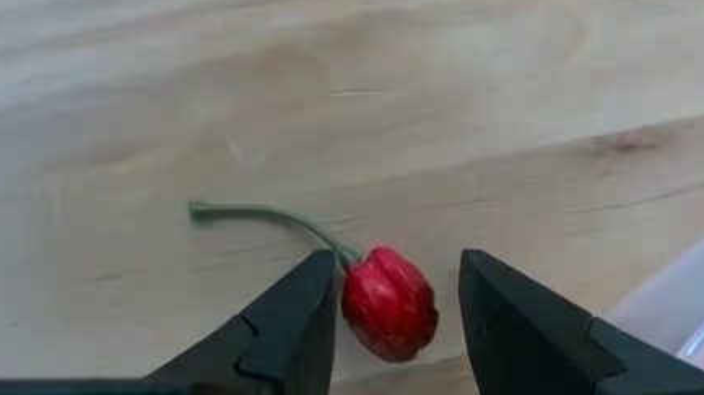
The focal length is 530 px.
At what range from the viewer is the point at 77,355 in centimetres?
10.8

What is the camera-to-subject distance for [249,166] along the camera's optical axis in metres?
0.102

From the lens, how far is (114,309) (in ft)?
0.350

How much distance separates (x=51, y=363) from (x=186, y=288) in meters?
0.032

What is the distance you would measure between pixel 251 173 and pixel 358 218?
0.023 meters

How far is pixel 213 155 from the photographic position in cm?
10.1

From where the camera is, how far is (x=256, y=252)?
0.107 meters

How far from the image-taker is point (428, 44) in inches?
3.93

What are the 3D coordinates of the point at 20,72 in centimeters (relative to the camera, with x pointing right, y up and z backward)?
(-6.0, 2.2, -9.4)

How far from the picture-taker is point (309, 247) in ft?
0.353

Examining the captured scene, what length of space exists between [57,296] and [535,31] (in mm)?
107

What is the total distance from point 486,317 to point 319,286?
0.029m

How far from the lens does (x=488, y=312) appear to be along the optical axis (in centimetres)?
9.0

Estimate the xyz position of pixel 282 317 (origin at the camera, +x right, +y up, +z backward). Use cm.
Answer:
(-1.0, -1.7, -7.4)

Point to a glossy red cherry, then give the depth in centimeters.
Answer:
[389, 301], 10.1 centimeters
